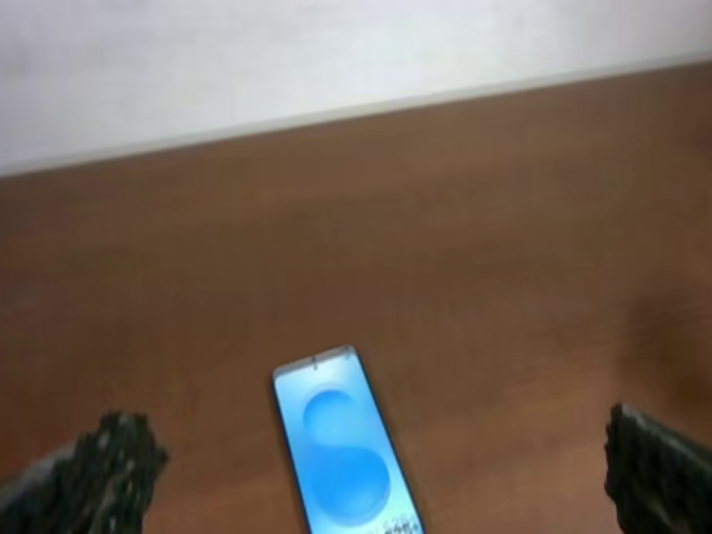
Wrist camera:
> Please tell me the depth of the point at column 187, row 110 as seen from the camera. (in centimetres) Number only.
58.0
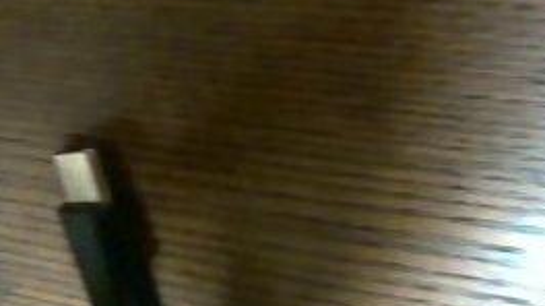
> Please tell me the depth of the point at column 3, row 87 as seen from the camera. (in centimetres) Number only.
8.4
